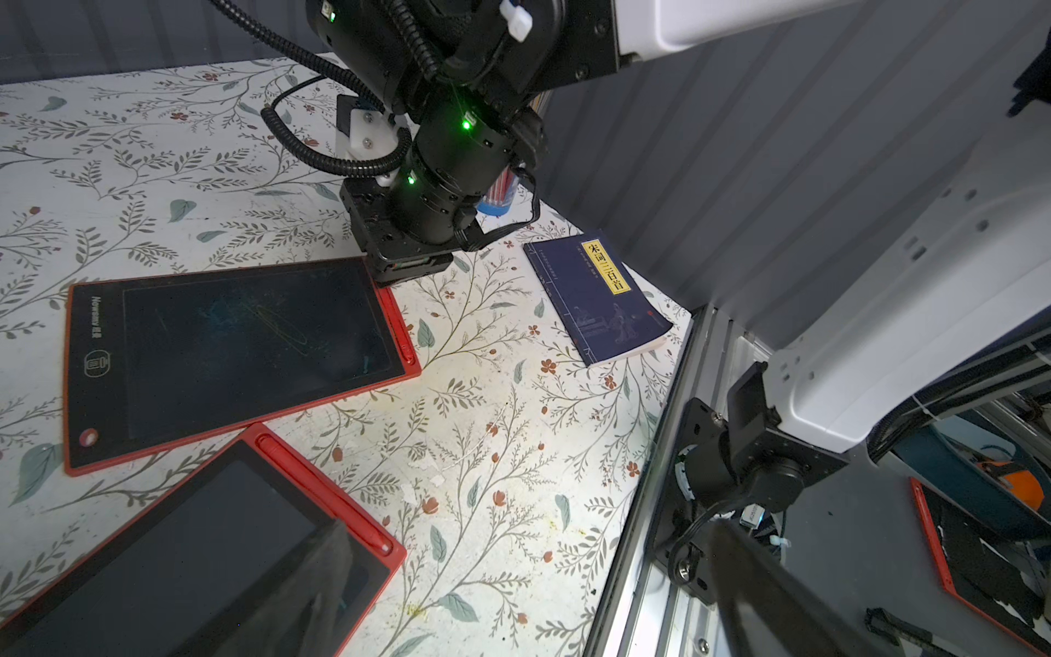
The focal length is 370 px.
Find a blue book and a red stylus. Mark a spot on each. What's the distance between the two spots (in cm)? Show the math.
Blue book: at (596, 295), depth ≈ 48.3 cm
Red stylus: at (401, 336), depth ≈ 35.7 cm
Gap in the image plane ≈ 21.8 cm
Depth gap = 48.3 - 35.7 = 12.6 cm
Total distance = sqrt(gap in the image plane^2 + depth gap^2) = sqrt(21.8^2 + 12.6^2) = 25.2 cm
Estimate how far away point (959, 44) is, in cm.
34.8
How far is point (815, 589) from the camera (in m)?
0.37
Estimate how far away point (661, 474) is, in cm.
37.9
